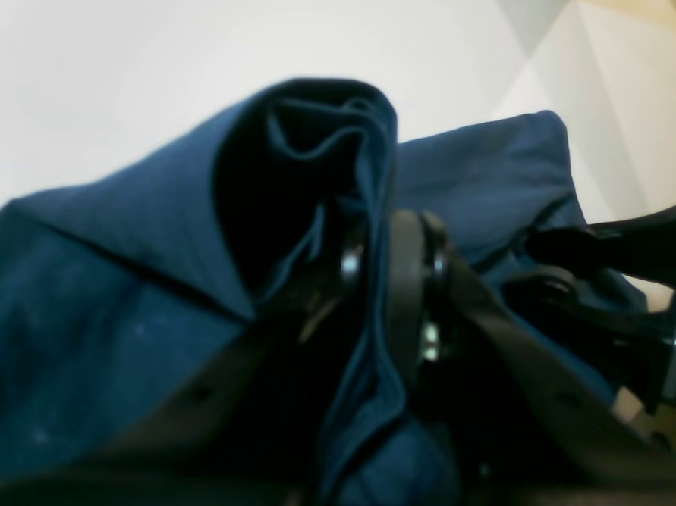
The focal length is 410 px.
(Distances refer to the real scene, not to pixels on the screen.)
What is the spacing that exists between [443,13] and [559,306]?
0.836 feet

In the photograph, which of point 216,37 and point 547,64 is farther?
point 547,64

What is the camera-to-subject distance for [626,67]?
0.428 m

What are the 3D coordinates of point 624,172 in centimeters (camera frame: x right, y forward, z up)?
(27.0, 36.1, 7.7)

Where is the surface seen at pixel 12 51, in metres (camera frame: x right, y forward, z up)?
(-0.132, 0.184, 0.082)

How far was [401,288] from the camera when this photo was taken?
9.8 cm

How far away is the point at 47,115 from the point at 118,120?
25 mm

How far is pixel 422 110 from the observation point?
0.276 metres

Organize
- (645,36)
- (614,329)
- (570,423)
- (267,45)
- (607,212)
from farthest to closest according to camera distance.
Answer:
(645,36) → (607,212) → (267,45) → (614,329) → (570,423)

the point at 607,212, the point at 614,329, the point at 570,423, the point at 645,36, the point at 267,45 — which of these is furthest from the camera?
the point at 645,36

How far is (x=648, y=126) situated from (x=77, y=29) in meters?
0.493

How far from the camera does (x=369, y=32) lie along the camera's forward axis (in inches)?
10.96

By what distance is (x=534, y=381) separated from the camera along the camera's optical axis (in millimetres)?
63

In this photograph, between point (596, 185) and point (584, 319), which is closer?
point (584, 319)

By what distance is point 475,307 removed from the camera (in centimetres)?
8.3

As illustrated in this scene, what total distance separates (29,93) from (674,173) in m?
0.527

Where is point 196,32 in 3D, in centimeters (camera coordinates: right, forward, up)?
(-7.1, 22.1, 11.2)

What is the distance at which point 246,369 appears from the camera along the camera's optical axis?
0.233ft

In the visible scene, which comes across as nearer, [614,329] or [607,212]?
[614,329]

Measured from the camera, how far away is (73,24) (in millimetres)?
198

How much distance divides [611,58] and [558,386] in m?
0.500

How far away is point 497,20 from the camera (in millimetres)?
351

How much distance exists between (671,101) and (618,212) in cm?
23.4
